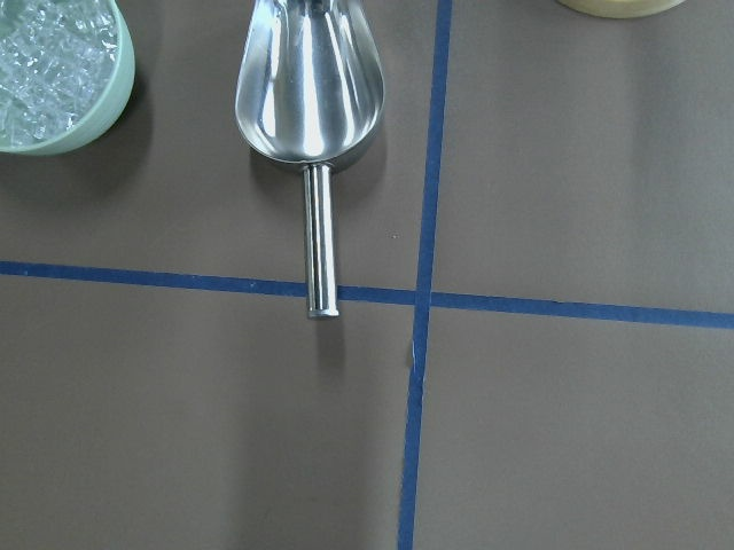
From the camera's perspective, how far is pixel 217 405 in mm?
365

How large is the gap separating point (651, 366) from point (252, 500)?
0.279 metres

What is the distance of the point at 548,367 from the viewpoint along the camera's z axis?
0.350 m

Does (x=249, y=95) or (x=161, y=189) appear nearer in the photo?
(x=249, y=95)

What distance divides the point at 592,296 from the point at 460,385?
106 mm

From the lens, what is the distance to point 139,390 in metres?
0.371

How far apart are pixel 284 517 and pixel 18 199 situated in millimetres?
300

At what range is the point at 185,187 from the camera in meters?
0.383

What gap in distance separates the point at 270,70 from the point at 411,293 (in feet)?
0.585

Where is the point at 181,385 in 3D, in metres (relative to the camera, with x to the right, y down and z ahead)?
(-0.130, 0.078, 0.369)

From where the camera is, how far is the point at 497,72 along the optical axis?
373 mm

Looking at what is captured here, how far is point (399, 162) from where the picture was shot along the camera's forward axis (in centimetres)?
37.2

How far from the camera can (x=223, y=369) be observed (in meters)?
0.367

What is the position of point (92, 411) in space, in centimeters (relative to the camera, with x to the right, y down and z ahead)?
(-19.4, 9.7, 37.2)

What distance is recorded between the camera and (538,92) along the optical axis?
0.369m

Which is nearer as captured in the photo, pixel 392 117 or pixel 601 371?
pixel 601 371

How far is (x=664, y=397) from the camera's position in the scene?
13.50 inches

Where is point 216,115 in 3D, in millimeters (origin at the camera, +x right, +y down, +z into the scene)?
(-111, -115, 387)

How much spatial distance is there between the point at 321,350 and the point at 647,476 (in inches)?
8.89

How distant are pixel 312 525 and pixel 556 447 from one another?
0.169 meters
